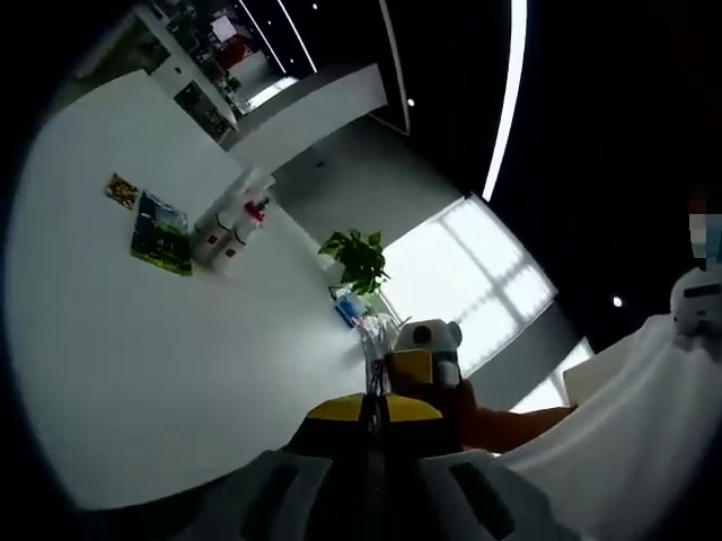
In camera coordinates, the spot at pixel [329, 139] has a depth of 3.21 m.
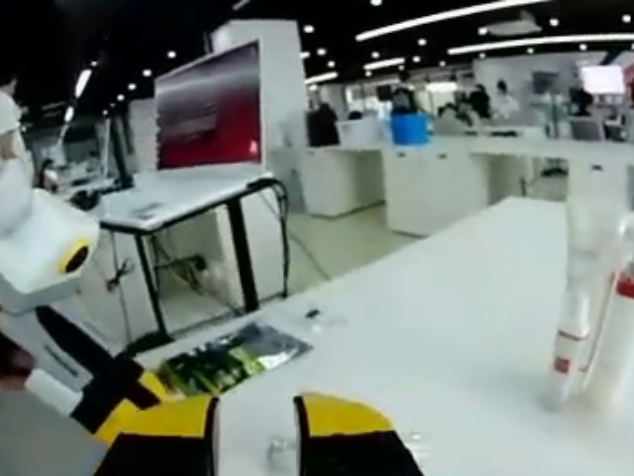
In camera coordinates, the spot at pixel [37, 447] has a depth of 0.27 m.
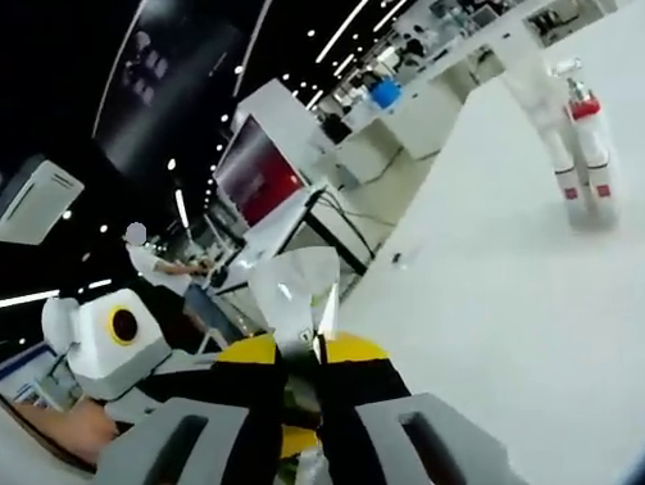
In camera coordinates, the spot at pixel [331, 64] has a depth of 4.72 m.
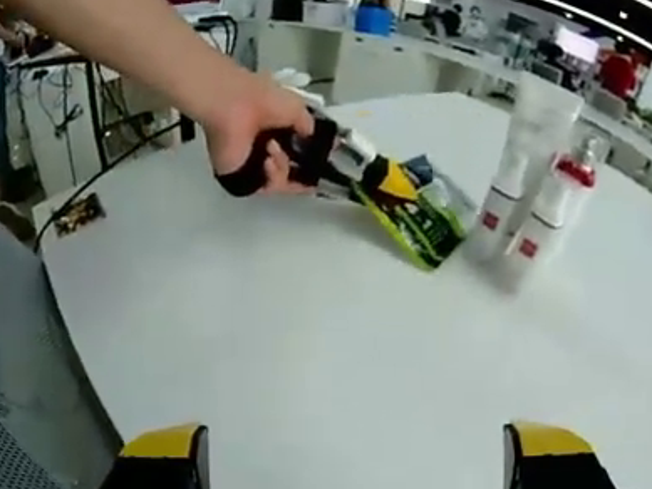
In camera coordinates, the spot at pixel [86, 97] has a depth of 1.19 m.
